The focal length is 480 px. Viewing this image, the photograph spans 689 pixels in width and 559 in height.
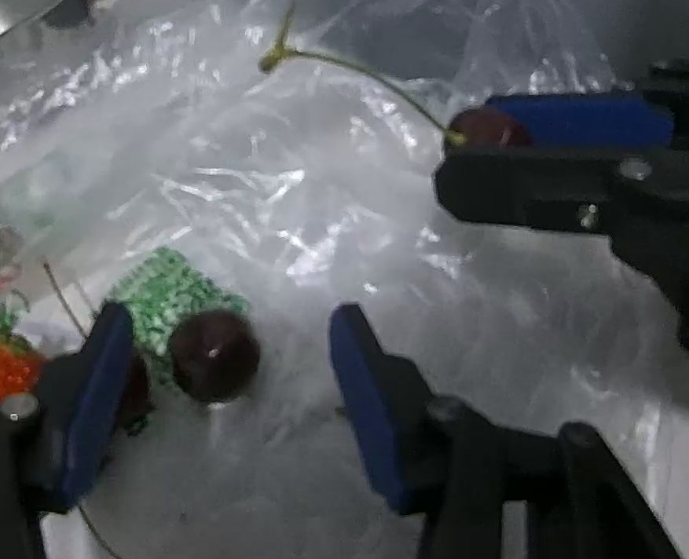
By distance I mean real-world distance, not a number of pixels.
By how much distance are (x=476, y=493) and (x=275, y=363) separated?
94mm

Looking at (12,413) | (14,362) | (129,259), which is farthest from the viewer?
(129,259)

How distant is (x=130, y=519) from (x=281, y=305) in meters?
0.085

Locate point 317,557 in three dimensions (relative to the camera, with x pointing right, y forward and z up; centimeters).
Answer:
(-0.3, 12.0, -7.9)

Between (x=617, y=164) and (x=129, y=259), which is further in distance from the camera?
(x=129, y=259)

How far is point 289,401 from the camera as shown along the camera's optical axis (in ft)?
0.478

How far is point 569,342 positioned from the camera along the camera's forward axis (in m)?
0.155

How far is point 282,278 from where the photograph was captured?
163 mm

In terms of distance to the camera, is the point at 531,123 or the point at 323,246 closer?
the point at 531,123

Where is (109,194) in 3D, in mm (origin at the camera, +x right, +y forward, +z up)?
(-84, 157, 30)

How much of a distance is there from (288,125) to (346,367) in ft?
0.297

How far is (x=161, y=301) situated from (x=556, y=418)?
141mm

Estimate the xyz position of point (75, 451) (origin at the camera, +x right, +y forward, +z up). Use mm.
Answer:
(-44, 70, -32)

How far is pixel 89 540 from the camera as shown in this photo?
116mm

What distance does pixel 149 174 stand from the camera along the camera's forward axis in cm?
16.0

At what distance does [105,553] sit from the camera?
11.5 centimetres

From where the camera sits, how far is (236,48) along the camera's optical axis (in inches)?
5.52

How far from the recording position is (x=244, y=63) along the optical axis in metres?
0.145

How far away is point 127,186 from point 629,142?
16.6cm

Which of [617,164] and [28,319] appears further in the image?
[28,319]

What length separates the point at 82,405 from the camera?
0.256 feet

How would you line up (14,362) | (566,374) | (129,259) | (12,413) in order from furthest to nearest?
(129,259)
(566,374)
(14,362)
(12,413)
